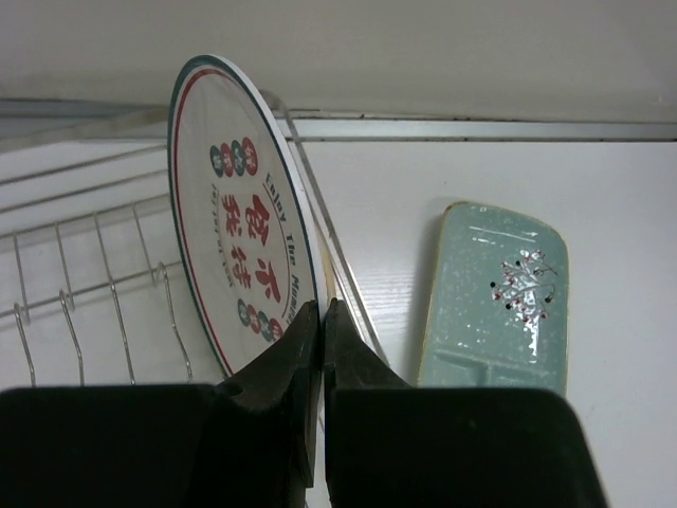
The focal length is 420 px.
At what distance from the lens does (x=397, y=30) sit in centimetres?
35.5

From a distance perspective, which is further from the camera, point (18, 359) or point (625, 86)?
point (625, 86)

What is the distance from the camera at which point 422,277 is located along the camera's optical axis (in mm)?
400

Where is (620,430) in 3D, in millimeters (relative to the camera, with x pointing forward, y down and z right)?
(389, 163, 264)

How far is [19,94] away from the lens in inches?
14.61

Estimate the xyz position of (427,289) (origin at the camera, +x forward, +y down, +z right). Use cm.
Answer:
(39.7, 3.1, 8.3)

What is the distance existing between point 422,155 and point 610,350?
10.78 inches

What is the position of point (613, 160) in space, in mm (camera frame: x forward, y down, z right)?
(491, -115, 324)

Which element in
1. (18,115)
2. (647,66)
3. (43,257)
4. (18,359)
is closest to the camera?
(18,359)

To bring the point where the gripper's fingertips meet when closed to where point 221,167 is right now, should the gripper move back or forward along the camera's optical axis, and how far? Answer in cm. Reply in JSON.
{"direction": "forward", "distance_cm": 5.0}

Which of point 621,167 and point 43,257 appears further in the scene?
point 621,167

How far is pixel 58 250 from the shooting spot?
34.8cm

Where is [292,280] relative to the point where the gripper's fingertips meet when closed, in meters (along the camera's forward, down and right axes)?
(0.022, -0.009, -0.014)

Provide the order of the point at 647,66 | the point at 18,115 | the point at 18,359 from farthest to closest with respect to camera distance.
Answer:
the point at 647,66
the point at 18,115
the point at 18,359

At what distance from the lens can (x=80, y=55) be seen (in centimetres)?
33.9

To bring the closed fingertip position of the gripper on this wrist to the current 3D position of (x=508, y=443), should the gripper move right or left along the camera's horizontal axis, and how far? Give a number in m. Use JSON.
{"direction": "right", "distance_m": 0.018}

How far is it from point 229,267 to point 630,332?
0.416 m

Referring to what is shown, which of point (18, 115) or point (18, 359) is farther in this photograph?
point (18, 115)

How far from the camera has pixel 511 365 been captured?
373 mm

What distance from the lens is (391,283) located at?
39.2cm

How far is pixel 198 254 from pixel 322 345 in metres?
0.159

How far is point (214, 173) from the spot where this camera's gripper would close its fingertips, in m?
0.101

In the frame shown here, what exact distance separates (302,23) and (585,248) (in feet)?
1.184

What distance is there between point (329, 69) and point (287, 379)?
0.366m

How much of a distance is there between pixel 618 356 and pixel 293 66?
0.422m

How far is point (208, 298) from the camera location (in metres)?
0.252

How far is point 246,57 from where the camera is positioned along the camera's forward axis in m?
0.362
